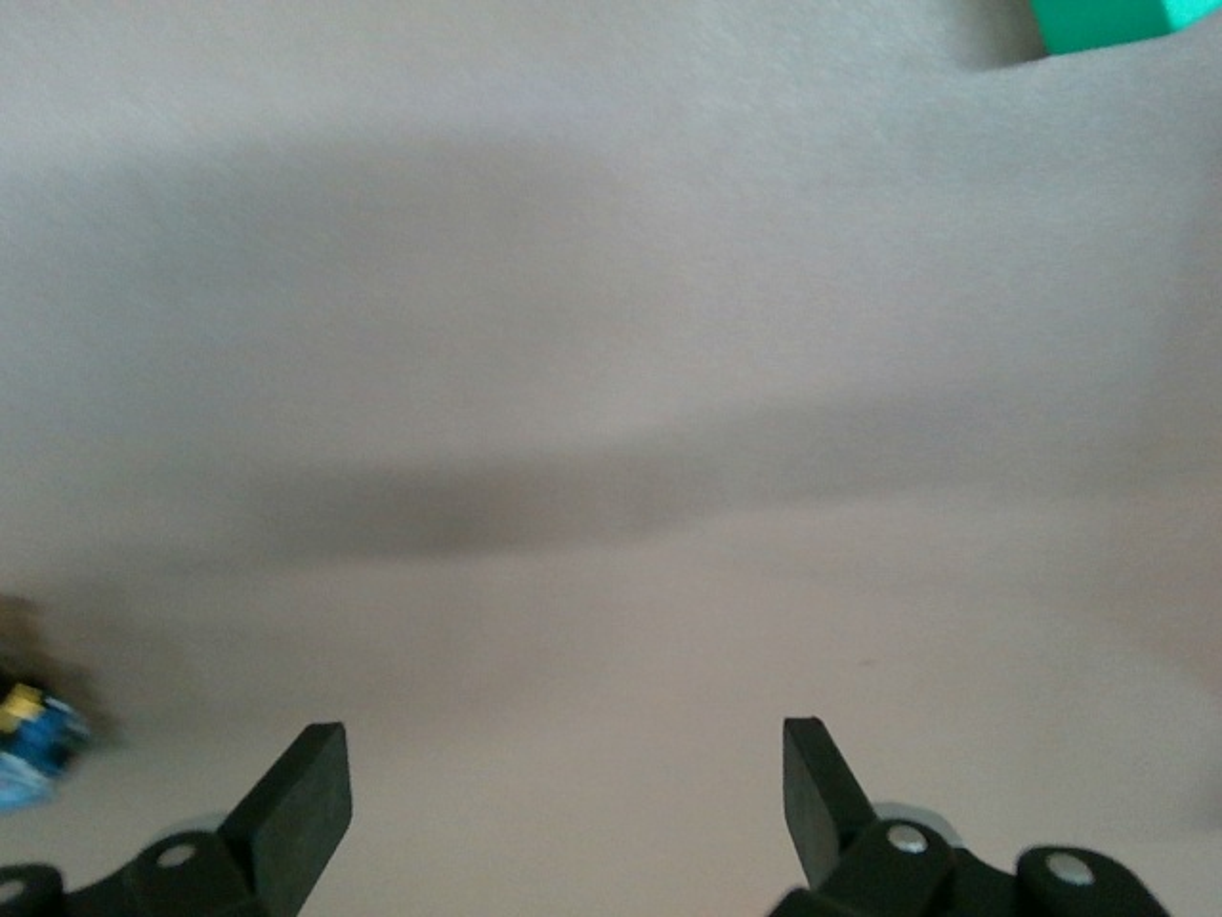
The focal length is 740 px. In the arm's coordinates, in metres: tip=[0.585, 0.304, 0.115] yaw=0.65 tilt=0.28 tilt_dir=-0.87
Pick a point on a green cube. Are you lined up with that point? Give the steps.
Green cube: at (1100, 29)
Going straight down, the gripper lands at: (577, 504)
Error right in the image ≈ 0.139 m
Error up in the image ≈ 0.146 m
Image right, in the arm's axes = (cos(yaw), sin(yaw)) = (cos(0.65), sin(0.65)) = (0.796, 0.605)
Image up, in the arm's axes = (-sin(yaw), cos(yaw)) = (-0.605, 0.796)
Move = error right · image right + error up · image up = 0.139 · (0.796, 0.605) + 0.146 · (-0.605, 0.796) = (0.022, 0.200) m
New position = tip + move = (0.585, 0.304) + (0.022, 0.200) = (0.607, 0.504) m
Distance to move = √(0.022² + 0.200²) = 0.201 m
Lined up (within 0.02 m)? 0.201 ≥ 0.02, so no
